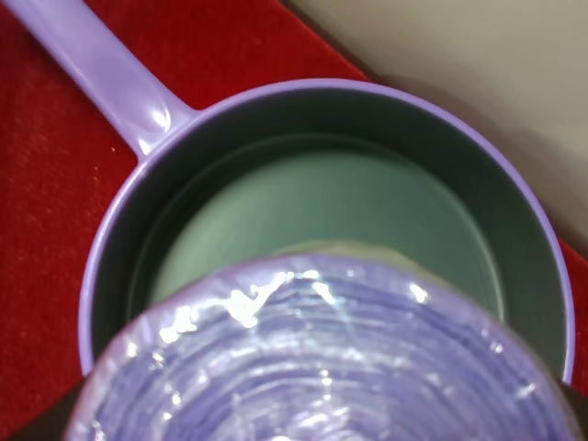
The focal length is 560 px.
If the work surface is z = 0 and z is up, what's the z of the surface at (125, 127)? approx. 3.4cm
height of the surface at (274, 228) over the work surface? approx. 0.0cm
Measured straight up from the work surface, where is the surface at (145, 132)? approx. 3.5cm
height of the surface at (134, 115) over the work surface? approx. 3.5cm
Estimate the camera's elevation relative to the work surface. approx. 20.5cm
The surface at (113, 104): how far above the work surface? approx. 3.5cm
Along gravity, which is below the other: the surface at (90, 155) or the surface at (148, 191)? the surface at (90, 155)
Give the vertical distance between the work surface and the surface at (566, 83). approx. 5.1cm
